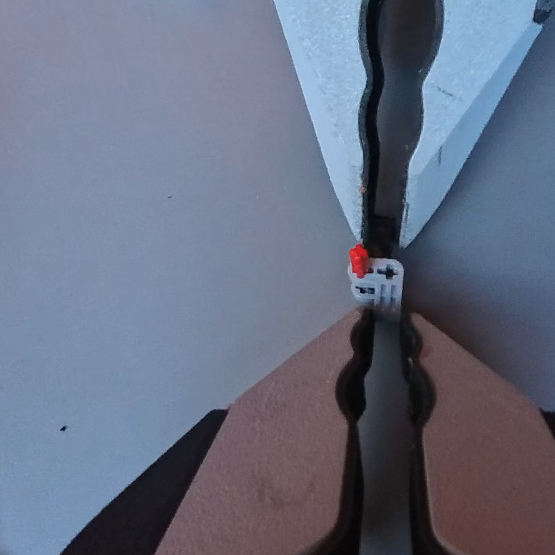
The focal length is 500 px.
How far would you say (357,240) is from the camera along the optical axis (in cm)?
15.5

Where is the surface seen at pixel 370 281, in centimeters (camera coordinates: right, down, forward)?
(2.7, 0.1, 14.0)

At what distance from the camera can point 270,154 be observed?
0.574 feet

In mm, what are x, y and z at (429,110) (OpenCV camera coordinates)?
(39, -41, 128)

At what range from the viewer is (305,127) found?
17.8 centimetres

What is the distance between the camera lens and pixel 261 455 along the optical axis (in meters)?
0.084

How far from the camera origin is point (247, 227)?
0.167 m

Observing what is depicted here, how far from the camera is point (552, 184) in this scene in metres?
0.164

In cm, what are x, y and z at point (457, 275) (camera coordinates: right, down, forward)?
(5.9, -0.1, 15.5)

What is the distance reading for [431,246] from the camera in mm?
159

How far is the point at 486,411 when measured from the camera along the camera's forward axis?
8.6 centimetres

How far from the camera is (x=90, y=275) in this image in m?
0.165
